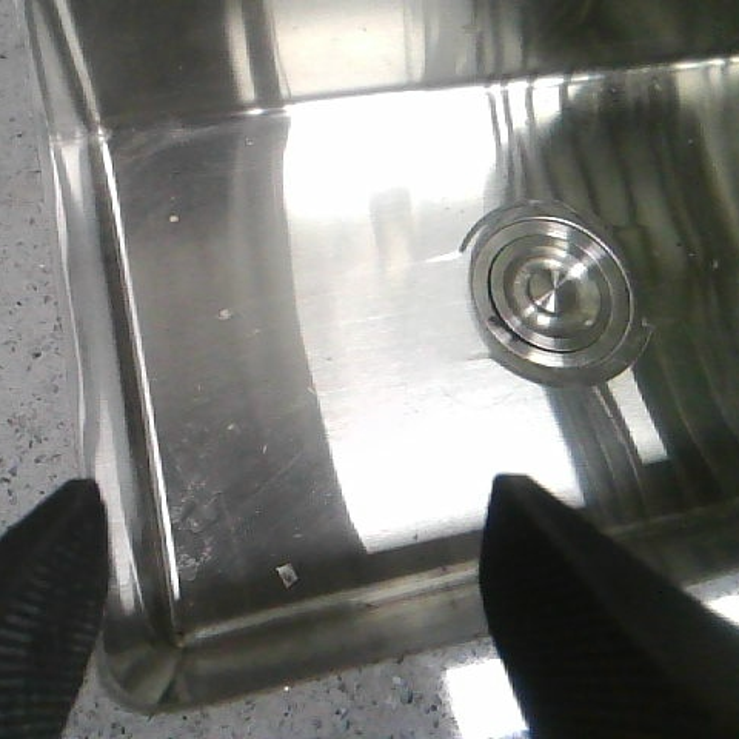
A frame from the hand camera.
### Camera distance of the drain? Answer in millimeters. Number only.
513

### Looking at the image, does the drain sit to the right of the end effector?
Yep

